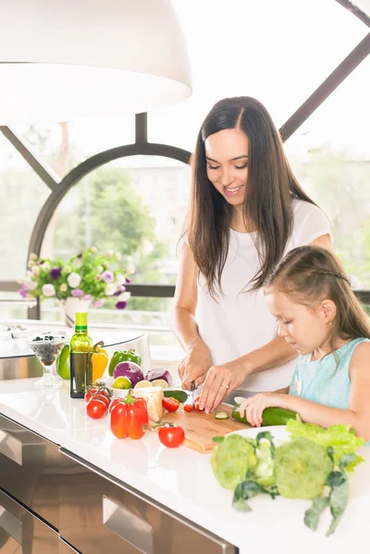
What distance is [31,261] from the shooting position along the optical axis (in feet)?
13.5

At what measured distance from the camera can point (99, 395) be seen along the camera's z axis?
1.92 metres

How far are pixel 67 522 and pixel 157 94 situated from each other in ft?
3.75

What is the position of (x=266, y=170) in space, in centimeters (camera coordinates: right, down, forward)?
(24, -31, 211)

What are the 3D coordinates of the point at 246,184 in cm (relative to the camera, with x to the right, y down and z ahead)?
(18, -27, 212)

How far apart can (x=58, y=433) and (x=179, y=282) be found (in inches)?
33.4

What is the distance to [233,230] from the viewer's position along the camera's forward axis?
2309 mm

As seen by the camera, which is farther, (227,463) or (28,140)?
(28,140)

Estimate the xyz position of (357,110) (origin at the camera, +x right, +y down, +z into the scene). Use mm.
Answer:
(1160, -1123, 4844)

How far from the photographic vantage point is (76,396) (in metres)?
2.13

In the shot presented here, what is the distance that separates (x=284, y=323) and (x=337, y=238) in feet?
12.1

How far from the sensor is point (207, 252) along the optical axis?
228 centimetres

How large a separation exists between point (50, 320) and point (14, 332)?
86.1 inches

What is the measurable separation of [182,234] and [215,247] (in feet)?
0.71

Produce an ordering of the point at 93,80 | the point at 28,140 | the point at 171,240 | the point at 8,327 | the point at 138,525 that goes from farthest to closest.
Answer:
the point at 171,240 → the point at 28,140 → the point at 8,327 → the point at 93,80 → the point at 138,525

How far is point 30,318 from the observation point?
5.33 meters

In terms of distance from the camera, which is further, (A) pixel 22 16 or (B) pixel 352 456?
(A) pixel 22 16

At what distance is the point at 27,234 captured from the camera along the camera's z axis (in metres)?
7.39

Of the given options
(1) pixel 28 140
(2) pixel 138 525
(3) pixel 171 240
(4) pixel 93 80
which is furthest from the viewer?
(3) pixel 171 240

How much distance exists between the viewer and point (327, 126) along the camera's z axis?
484 cm

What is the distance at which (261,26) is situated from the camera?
5051 millimetres

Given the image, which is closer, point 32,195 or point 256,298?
point 256,298

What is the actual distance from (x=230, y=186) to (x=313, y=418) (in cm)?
79
